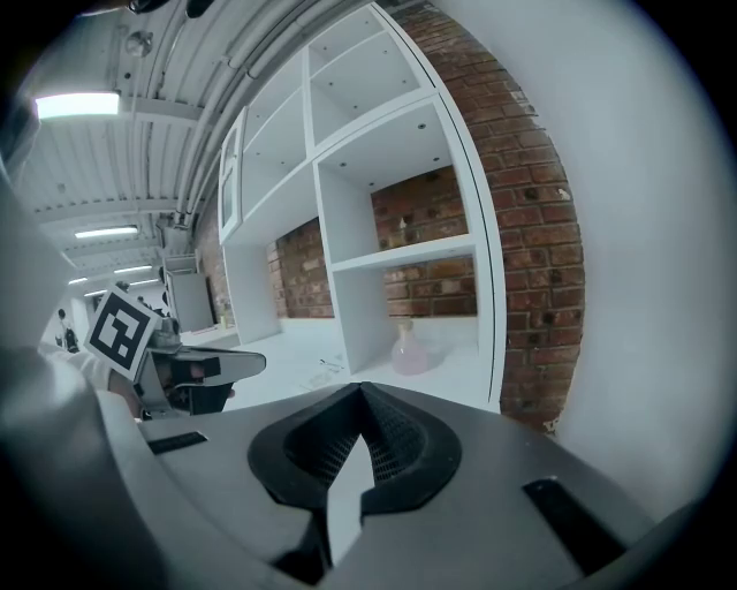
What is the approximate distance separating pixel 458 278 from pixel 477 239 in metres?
0.316

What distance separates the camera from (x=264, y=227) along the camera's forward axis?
0.634 meters

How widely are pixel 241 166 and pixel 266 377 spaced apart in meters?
0.779

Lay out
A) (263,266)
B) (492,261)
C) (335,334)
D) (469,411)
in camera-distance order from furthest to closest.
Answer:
(263,266) > (335,334) > (492,261) > (469,411)

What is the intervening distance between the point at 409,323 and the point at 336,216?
0.278m

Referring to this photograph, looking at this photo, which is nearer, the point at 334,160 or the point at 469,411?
the point at 469,411

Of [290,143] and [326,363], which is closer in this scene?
[326,363]

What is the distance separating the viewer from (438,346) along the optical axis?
0.435 meters

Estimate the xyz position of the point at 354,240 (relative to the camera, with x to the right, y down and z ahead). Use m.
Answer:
(-0.034, -0.134, 0.410)

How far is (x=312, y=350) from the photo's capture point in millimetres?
583

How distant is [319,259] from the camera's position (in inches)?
30.42

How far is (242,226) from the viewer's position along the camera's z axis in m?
0.558

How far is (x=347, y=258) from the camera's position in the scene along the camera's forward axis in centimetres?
38.4

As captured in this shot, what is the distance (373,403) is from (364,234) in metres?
0.429

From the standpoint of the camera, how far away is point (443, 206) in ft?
1.556

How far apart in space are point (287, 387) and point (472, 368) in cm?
41.0

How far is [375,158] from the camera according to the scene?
0.331 m

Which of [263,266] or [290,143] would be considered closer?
[290,143]

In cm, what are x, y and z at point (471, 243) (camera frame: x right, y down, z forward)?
(13.8, -6.9, 20.7)

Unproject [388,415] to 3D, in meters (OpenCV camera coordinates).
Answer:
(0.010, 0.058, 0.074)

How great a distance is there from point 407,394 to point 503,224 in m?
0.536

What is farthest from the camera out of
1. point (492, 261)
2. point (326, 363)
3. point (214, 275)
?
point (214, 275)

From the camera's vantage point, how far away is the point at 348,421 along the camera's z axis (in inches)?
3.43
